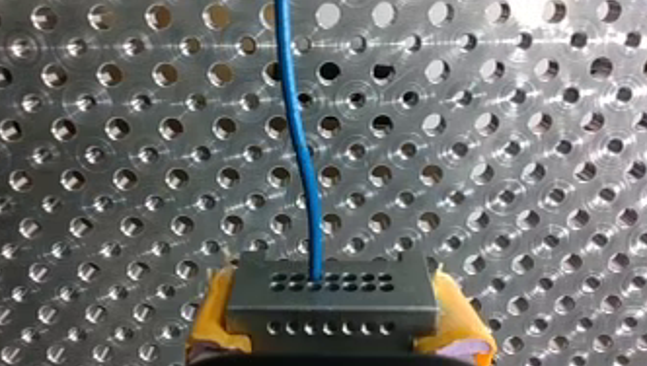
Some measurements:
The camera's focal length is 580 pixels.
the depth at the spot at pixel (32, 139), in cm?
About 22.4 cm.
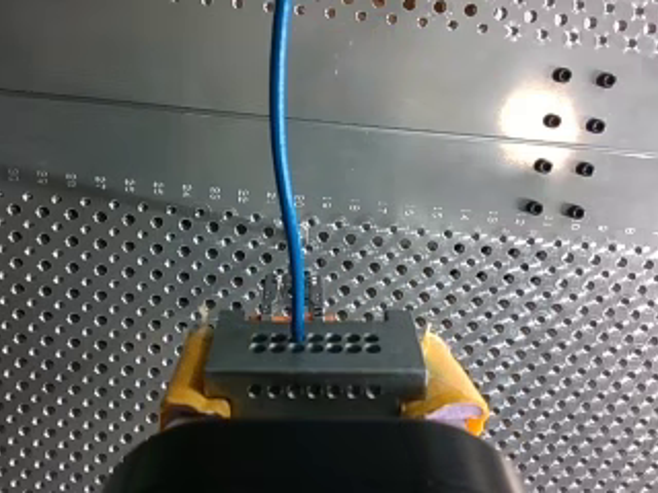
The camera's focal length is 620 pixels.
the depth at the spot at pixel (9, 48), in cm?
About 40.3 cm.
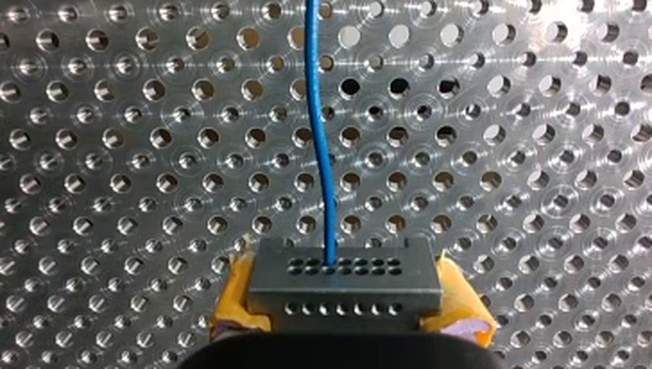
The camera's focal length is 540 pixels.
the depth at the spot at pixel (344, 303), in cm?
About 11.3 cm.
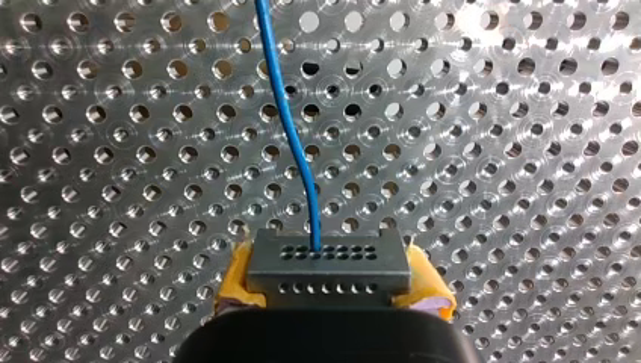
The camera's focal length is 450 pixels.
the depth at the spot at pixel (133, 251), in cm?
About 24.1 cm.
